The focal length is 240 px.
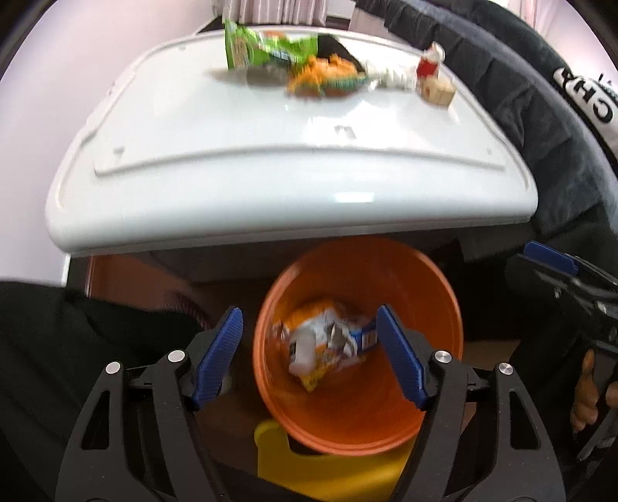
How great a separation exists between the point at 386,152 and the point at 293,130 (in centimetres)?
8.7

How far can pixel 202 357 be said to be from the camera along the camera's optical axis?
75mm

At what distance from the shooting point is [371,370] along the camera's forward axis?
38.7 centimetres

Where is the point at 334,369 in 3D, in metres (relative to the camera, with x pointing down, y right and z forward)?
(0.218, 0.045, 0.395)

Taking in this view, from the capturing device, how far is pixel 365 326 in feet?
1.34

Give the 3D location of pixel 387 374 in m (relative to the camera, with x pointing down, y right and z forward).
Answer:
(0.215, 0.134, 0.356)

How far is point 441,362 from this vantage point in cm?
6.7

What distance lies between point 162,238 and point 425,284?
0.894 feet

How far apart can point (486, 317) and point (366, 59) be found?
48.2 cm

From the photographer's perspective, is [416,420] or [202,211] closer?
[202,211]

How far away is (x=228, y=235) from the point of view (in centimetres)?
15.9

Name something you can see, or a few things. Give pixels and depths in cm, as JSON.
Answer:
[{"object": "white bottle", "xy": [303, 351], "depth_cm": 38.6}, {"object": "white table", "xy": [270, 185], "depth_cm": 16.7}, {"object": "green snack bag", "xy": [267, 50], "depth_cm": 17.9}, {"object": "orange bin", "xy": [386, 412], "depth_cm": 26.2}, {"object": "blue cookie box", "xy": [363, 342], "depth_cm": 40.1}, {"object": "small brown box", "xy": [437, 91], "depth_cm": 23.7}]

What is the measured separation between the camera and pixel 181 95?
0.20 metres

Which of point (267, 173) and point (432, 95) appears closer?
point (267, 173)

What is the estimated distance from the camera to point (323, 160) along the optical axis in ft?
0.60

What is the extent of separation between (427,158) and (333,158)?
104 mm

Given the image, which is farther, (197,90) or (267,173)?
(197,90)

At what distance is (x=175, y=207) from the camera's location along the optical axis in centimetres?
14.9
